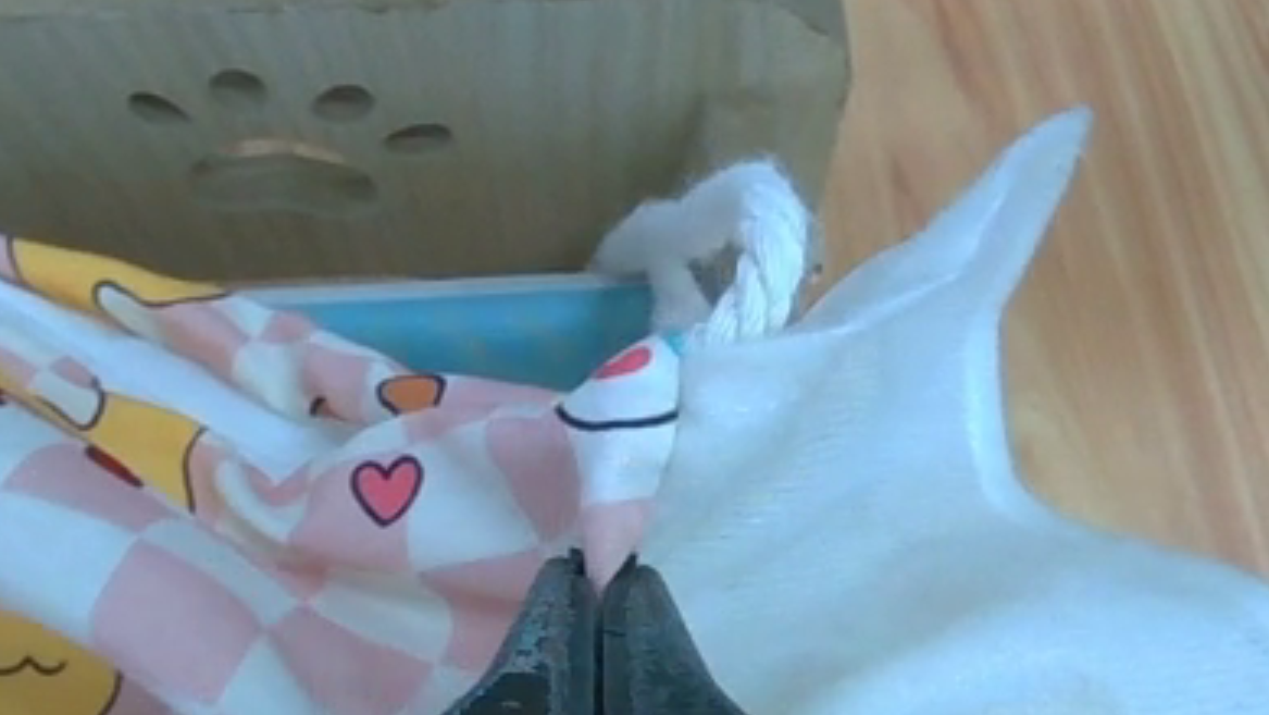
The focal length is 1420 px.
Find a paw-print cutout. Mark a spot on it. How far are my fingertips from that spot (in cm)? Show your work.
Where the fingertips would meet: at (602, 594), depth ≈ 14.9 cm
Paw-print cutout: at (288, 155), depth ≈ 26.1 cm
Forward = object depth − fingertip depth = 26.1 − 14.9 = 11.2 cm
Right of the fingertips ≈ -5.9 cm
Down from the fingertips ≈ -6.8 cm
Straight-line distance = √(forward² + right² + down²) = √(11.2² + (-5.9)² + (-6.8)²) = 14.4 cm
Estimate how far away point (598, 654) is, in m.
0.116
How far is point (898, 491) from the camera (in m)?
0.157
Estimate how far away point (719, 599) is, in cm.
14.9
